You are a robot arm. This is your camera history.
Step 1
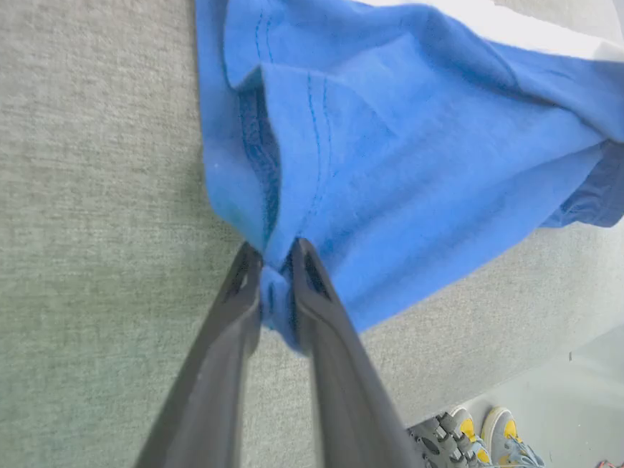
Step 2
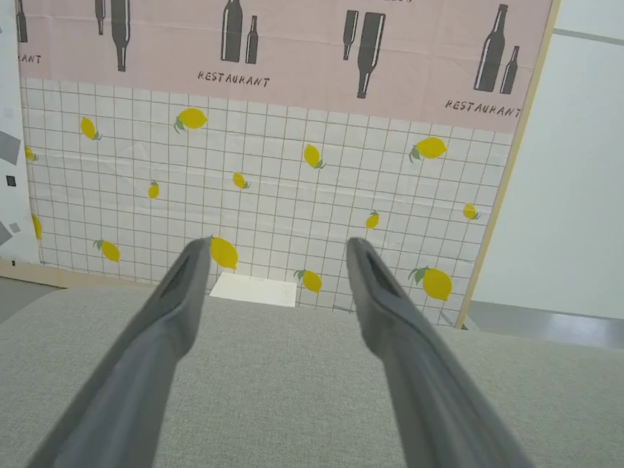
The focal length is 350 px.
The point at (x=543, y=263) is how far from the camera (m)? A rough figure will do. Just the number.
1.17
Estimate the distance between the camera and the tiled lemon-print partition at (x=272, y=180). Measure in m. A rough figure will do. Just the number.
0.89
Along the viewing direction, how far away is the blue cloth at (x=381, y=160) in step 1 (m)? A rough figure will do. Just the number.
0.15
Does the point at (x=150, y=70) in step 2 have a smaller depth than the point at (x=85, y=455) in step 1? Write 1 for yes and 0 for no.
0
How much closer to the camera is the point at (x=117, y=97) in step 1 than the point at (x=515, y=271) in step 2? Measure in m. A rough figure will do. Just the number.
1.08
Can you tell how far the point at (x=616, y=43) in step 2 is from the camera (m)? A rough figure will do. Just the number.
0.97
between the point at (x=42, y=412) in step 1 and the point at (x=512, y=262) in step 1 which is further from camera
point at (x=512, y=262) in step 1
